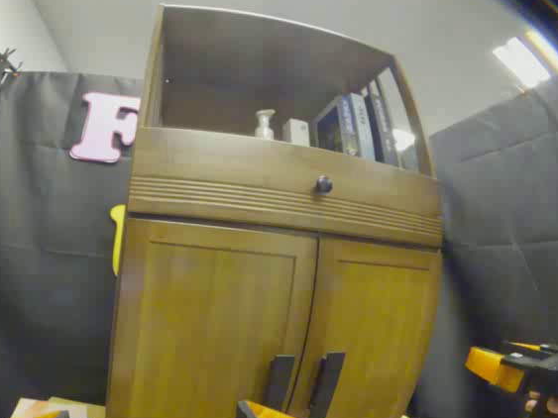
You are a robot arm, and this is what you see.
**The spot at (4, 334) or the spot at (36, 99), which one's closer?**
spot at (4, 334)

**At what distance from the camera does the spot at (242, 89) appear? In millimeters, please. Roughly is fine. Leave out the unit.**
954

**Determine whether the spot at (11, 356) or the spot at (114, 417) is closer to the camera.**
spot at (114, 417)

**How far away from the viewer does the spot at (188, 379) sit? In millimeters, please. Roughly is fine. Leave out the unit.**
391

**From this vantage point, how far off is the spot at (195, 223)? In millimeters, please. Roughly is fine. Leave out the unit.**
448

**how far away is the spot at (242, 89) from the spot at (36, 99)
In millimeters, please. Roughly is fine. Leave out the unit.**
764

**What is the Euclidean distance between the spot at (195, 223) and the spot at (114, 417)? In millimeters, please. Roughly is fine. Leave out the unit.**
370

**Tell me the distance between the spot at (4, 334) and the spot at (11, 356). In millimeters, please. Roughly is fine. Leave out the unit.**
84

